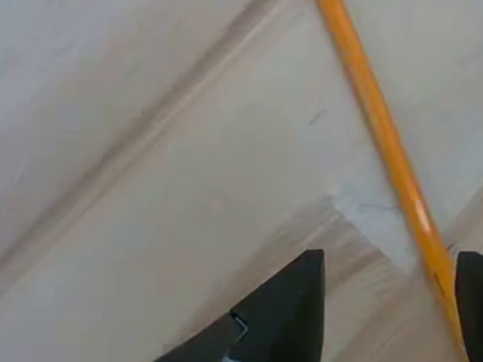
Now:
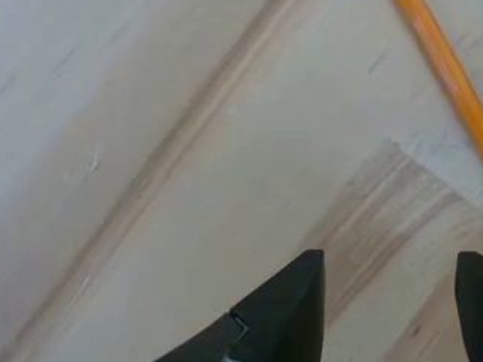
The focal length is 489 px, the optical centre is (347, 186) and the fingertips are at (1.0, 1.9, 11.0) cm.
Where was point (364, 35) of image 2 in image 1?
[308, 88]
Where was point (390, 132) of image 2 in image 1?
[323, 186]
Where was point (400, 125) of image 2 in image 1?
[333, 181]
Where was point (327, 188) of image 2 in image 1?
[257, 231]
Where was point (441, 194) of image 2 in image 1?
[366, 251]
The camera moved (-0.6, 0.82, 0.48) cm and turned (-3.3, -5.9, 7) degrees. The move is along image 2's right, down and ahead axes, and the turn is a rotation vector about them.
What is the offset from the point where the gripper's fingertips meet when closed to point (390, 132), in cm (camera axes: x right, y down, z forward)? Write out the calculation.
Match in image 1: (323, 186)
Lens distortion: small
Corrected for the turn = (323, 186) rotated by (3.3, 5.9, -7) degrees = (372, 158)
Disparity in y = 158 - 132 = 26 px
Pixels from centre = 158 - 186 = -28 px
Depth = (focal length · move down - pixels from centre · move ahead) / disparity = (489 · 0.82 - (-28) · 0.48) / 26 = (400.98 - (-13.44)) / 26 = 414.42 / 26 = 15.9 cm
Right of the camera = (x - centre x) · depth / focal length = (390 - 347) · 15.9 / 489 = 1.4 cm
Down from the camera = (y - centre y) · depth / focal length = (132 - 186) · 15.9 / 489 = -1.8 cm
Offset = (right, down, depth) - fingertips = (1.4, -1.8, 15.9) - (1.0, 1.9, 11.0) = (0.4, -3.7, 4.9) cm
Between the fingers? no
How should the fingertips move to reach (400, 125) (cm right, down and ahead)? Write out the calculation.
Match in image 1: (333, 181)
Lens distortion: small
Corrected for the turn = (333, 181) rotated by (3.3, 5.9, -7) degrees = (381, 151)
Disparity in y = 151 - 125 = 26 px
Pixels from centre = 151 - 186 = -35 px
Depth = (focal length · move down - pixels from centre · move ahead) / disparity = (489 · 0.82 - (-35) · 0.48) / 26 = (400.98 - (-16.8)) / 26 = 417.78 / 26 = 16.1 cm
Right of the camera = (x - centre x) · depth / focal length = (400 - 347) · 16.1 / 489 = 1.7 cm
Down from the camera = (y - centre y) · depth / focal length = (125 - 186) · 16.1 / 489 = -2.0 cm
Offset = (right, down, depth) - fingertips = (1.7, -2.0, 16.1) - (1.0, 1.9, 11.0) = (0.7, -3.9, 5.1) cm
Between the fingers? no
